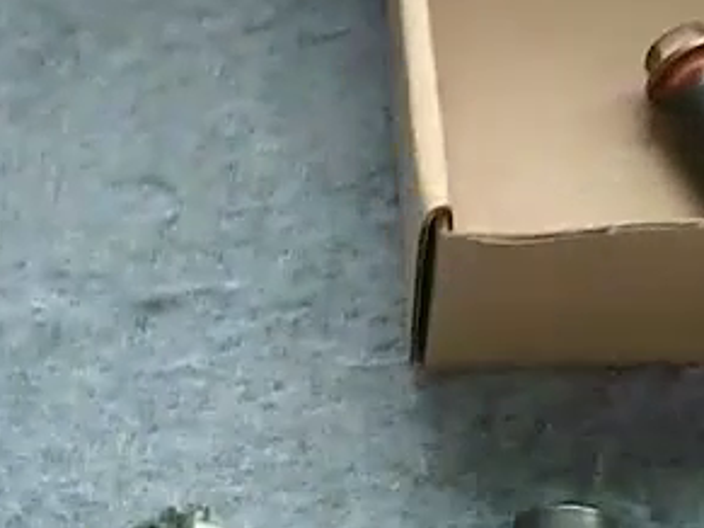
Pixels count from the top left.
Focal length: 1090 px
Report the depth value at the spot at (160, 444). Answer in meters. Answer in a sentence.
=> The camera sees the spot at (160, 444) at a depth of 0.214 meters.
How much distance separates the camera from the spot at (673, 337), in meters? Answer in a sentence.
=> Relative to the camera, the spot at (673, 337) sits at a depth of 0.212 meters.
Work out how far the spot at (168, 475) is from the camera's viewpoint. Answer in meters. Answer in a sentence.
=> The spot at (168, 475) has a depth from the camera of 0.210 meters.
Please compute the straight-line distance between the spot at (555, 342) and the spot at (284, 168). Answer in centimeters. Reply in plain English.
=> Straight-line distance, the spot at (555, 342) to the spot at (284, 168): 7.9 centimeters.
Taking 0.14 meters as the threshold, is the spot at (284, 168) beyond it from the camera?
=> Yes.
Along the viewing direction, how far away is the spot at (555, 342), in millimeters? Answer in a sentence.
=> From the viewpoint of this photo, the spot at (555, 342) is 211 millimeters away.
